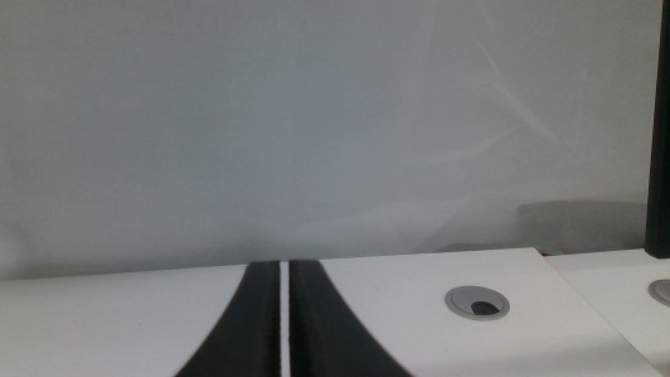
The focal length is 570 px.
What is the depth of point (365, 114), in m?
0.615
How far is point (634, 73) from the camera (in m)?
0.639
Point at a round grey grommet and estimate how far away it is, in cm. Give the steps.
Position in the image: (477, 303)
Opposite edges: (446, 303), (508, 303)
Span in pixels = 508 - 446 = 62 px
Actual span: about 5.8 cm
Distance from the camera = focal length * actual span / span in pixels = 570 * 5.8 / 62 = 53.3 cm
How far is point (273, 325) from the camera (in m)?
0.088
